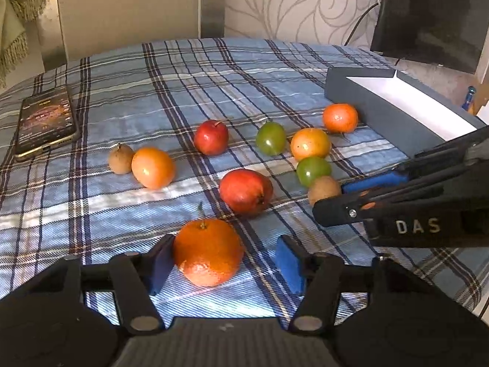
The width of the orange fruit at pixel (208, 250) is 3.7 cm.
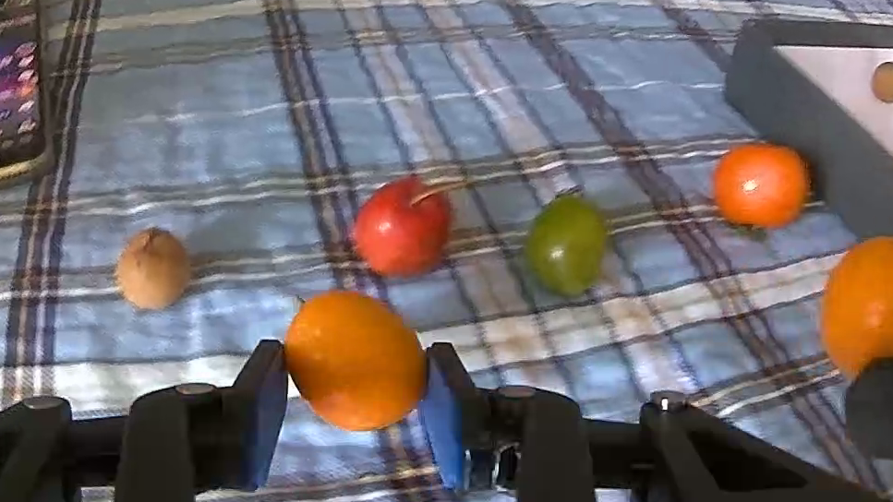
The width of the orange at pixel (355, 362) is 3.2 cm.
